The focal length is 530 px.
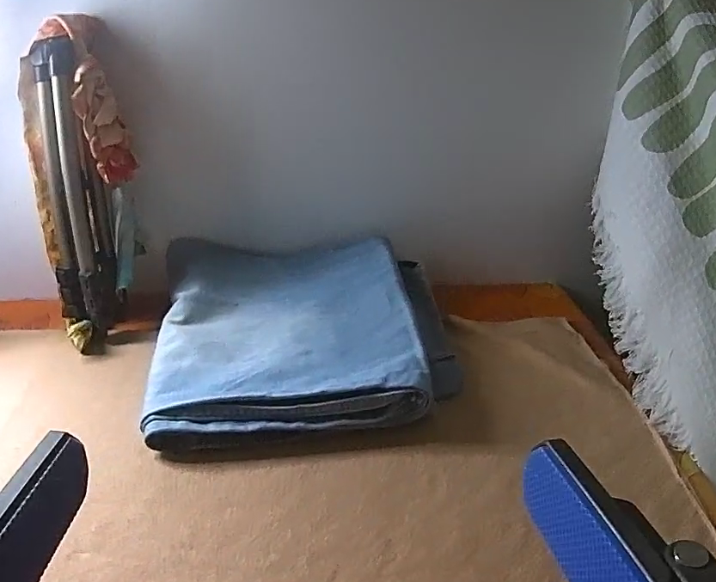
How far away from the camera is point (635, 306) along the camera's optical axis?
445mm

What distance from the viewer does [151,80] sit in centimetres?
46.5

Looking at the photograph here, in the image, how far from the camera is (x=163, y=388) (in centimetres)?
38.9

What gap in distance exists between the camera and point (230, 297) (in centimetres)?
51.1

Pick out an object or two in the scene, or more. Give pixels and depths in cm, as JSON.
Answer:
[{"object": "pants", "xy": [291, 343], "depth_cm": 44.9}, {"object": "folded tripod", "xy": [76, 192], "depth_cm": 43.3}]

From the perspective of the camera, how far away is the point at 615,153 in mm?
473

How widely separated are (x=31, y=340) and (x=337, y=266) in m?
0.33

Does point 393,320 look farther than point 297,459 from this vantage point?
Yes

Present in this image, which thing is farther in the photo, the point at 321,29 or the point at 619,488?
the point at 321,29

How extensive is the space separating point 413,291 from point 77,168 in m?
0.34

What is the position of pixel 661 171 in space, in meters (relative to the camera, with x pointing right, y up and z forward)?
(0.286, 0.108, 0.426)

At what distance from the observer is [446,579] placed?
287 mm

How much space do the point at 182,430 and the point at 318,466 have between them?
3.98 inches

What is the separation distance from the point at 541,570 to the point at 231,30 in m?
0.51

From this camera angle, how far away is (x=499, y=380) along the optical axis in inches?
17.91

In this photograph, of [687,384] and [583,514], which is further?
[687,384]

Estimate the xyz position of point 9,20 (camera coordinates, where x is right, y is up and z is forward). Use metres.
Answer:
(-0.347, 0.277, 0.398)

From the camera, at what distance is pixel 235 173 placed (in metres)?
0.53
